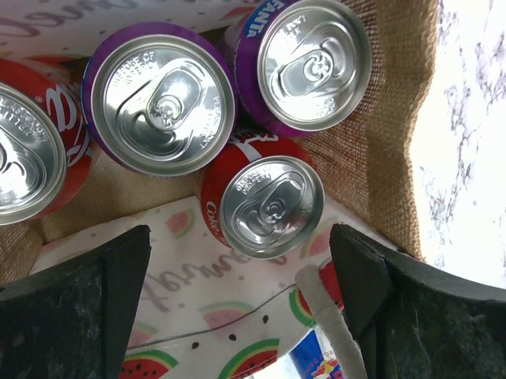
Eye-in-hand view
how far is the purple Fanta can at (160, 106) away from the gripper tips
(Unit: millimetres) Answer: My estimate: 66 millimetres.
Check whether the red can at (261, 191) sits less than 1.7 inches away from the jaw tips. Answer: Yes
